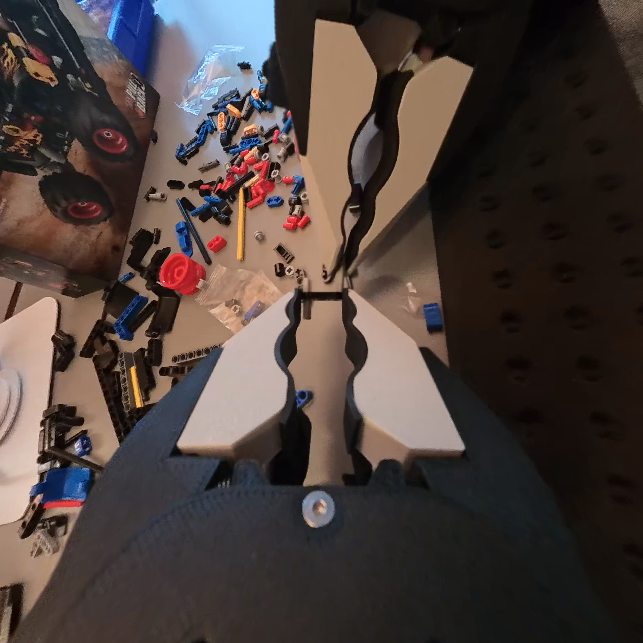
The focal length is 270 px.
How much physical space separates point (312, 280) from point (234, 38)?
1.111ft

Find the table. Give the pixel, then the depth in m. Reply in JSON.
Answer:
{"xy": [225, 285], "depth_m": 0.217}

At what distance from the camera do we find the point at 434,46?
0.344ft

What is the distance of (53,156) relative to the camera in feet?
0.779

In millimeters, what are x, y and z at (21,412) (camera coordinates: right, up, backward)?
(-309, -93, -278)

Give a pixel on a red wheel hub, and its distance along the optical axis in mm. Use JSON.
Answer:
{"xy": [182, 271], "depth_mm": 230}

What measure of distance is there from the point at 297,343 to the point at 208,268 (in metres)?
0.115

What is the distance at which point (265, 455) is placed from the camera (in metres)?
0.071

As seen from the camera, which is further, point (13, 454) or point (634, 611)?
point (13, 454)

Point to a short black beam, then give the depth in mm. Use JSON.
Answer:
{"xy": [325, 295], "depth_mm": 147}

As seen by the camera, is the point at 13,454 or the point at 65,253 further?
the point at 13,454

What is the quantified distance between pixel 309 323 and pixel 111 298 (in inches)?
8.74

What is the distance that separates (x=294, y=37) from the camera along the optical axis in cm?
9.3

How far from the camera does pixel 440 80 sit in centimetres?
10.5

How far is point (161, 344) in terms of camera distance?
0.761 ft

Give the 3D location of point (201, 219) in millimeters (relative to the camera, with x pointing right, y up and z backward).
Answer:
(-112, 95, -251)

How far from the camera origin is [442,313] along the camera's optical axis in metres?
0.156

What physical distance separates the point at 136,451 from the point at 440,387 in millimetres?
80

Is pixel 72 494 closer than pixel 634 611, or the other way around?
pixel 634 611

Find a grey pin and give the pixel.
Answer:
(305, 302)

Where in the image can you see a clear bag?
(240,299)

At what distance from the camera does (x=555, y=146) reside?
0.138 meters
